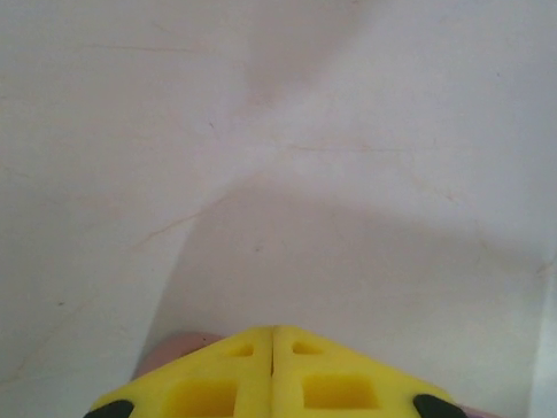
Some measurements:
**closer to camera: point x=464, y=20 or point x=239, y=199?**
point x=239, y=199

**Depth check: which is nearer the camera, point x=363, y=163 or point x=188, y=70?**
point x=188, y=70

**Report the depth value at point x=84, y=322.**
10 centimeters

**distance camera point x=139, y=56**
11 centimeters

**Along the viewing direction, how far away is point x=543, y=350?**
20 centimeters

